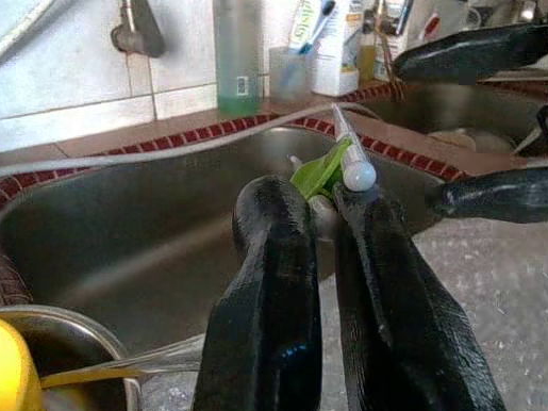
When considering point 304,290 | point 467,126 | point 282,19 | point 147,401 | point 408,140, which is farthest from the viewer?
point 467,126

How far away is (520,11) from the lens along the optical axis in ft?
2.665

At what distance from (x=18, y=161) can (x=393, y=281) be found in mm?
503

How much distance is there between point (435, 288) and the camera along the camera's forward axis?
0.067 meters

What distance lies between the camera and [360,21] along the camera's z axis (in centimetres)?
69.0

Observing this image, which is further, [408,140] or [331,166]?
[408,140]

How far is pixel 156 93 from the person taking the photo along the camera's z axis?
0.586 meters

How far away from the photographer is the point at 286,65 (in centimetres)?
63.5

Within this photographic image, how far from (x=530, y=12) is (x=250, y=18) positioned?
1.972ft

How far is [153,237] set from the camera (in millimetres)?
553

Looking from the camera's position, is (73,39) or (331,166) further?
(73,39)

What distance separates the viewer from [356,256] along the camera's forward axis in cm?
7.6

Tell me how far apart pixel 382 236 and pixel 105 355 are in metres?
0.177

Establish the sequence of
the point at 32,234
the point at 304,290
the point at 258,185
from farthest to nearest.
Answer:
the point at 32,234 → the point at 258,185 → the point at 304,290

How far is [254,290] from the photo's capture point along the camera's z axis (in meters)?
0.067

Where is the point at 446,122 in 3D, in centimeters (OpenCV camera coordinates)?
(38.5, -18.4, 93.0)

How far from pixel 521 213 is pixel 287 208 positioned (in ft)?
0.437

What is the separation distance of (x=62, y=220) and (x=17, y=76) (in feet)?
0.545

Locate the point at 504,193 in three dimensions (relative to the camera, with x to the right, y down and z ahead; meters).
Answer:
(0.096, -0.005, 0.174)

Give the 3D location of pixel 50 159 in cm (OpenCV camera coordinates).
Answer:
(-24.7, -5.2, 48.1)

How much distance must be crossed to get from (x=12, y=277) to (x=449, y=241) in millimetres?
311

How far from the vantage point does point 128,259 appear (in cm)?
53.7
